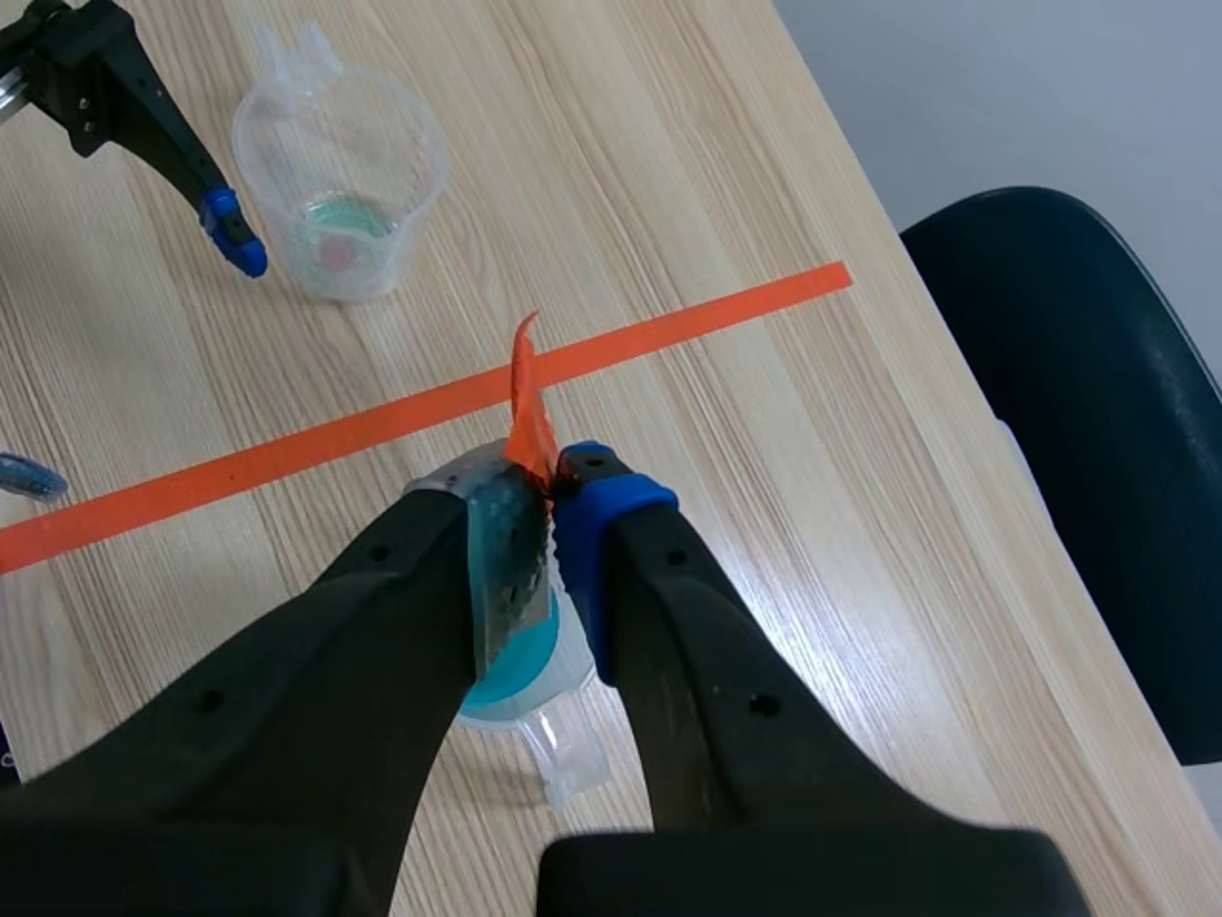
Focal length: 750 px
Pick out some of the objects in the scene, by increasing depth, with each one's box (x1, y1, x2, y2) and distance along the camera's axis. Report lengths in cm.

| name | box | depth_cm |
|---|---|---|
| orange tape strip | [0, 262, 852, 573] | 34.0 |
| clear plastic cup | [231, 21, 447, 302] | 41.2 |
| dark green chair | [903, 187, 1222, 764] | 54.0 |

